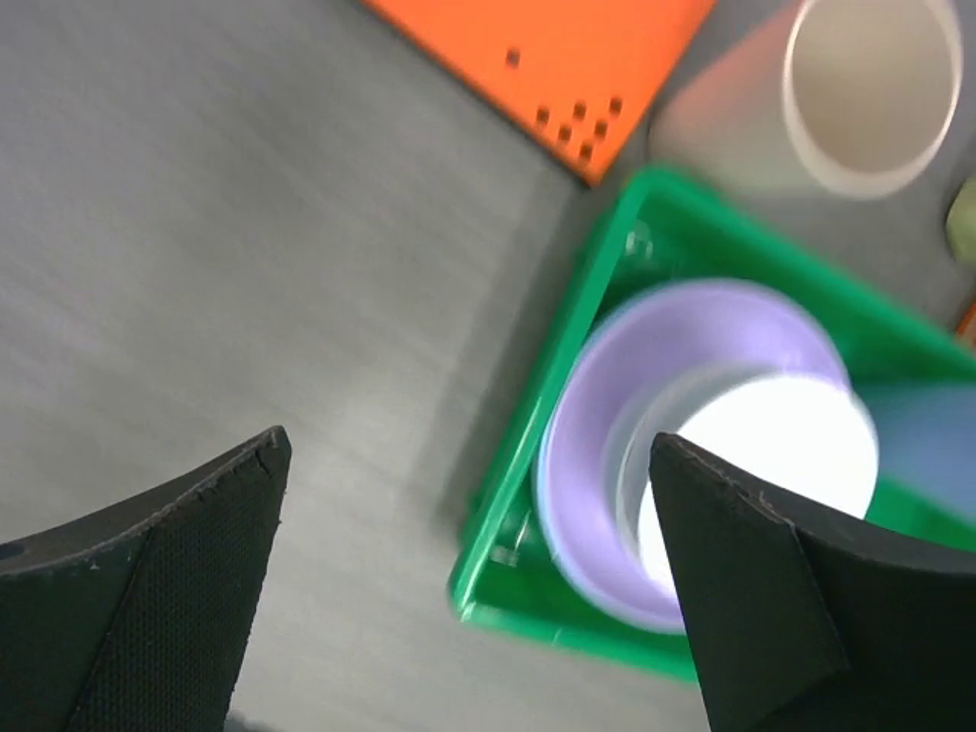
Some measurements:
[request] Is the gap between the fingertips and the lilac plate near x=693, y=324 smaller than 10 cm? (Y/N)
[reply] N
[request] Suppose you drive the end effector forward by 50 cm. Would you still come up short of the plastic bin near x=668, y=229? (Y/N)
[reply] N
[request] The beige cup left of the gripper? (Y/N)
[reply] N
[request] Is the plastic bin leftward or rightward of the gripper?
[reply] right
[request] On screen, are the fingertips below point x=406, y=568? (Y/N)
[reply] N
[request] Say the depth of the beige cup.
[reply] 28.8 cm
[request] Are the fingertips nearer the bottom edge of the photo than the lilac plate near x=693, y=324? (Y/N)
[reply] Y
